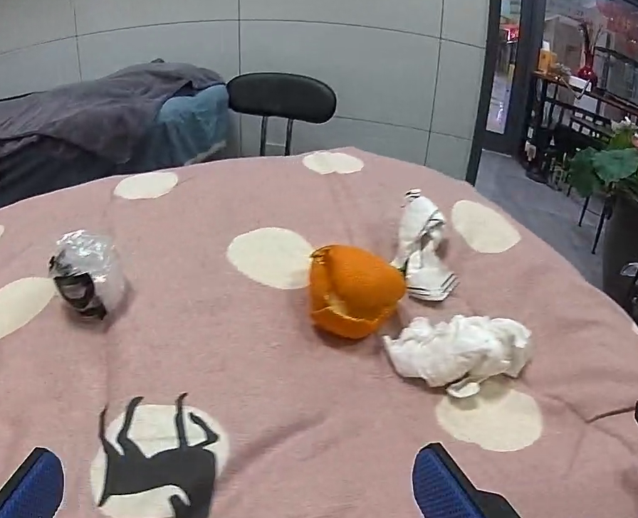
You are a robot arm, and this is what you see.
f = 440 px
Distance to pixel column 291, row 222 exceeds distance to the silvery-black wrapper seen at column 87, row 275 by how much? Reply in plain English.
Pixel column 291, row 222 is more remote from the camera than the silvery-black wrapper seen at column 87, row 275 by 12.9 cm.
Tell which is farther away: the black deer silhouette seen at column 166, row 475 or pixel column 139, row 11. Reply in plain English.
Measured from the camera, the farther of the black deer silhouette seen at column 166, row 475 and pixel column 139, row 11 is pixel column 139, row 11.
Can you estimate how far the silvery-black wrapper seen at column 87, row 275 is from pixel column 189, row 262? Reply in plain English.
Straight-line distance, pixel column 189, row 262 to the silvery-black wrapper seen at column 87, row 275: 8.6 cm.
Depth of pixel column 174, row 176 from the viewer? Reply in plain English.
The distance between the camera and pixel column 174, row 176 comes out to 44.2 cm.
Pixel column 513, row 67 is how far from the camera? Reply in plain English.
Pixel column 513, row 67 has a depth from the camera of 381.8 cm.
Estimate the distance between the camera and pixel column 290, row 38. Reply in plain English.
Pixel column 290, row 38 has a depth from the camera of 121.9 cm.
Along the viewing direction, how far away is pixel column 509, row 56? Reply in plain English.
Pixel column 509, row 56 sits 377.2 cm from the camera.
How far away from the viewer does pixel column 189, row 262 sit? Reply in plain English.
The scene depth at pixel column 189, row 262 is 31.6 cm.
